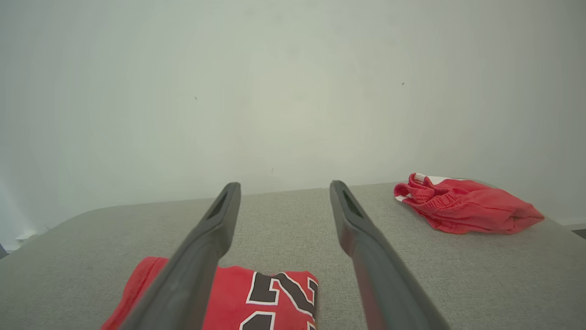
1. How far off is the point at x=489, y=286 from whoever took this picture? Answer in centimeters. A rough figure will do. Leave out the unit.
23
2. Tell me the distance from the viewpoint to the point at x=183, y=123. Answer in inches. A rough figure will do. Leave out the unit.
27
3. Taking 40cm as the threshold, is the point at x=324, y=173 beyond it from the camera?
yes
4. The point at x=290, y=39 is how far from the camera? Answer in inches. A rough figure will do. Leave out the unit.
22
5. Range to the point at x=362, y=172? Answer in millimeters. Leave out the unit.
670
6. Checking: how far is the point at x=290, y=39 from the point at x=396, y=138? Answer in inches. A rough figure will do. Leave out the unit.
15
